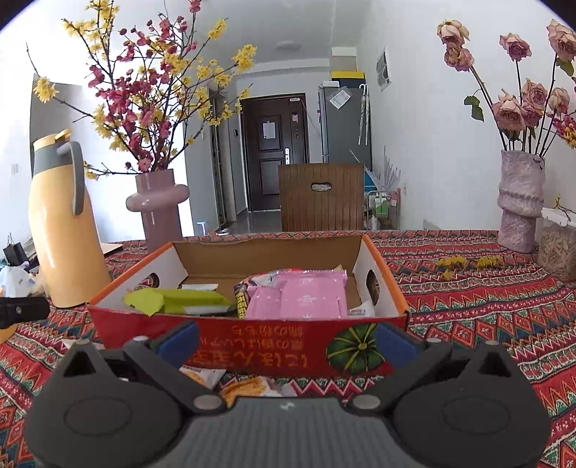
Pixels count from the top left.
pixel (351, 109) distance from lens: 9.1 ft
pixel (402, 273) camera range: 1.4 ft
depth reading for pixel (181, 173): 8.9 ft
